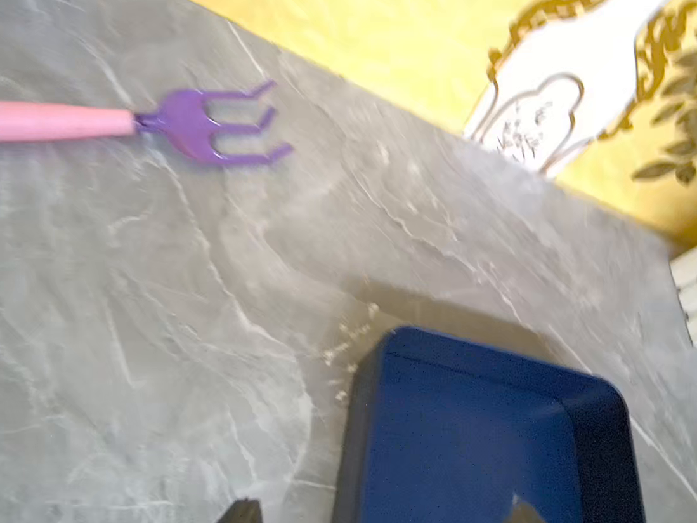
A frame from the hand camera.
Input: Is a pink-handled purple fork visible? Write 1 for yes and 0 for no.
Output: 1
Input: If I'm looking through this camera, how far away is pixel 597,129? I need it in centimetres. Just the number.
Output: 43.6
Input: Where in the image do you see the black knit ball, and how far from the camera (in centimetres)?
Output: not visible
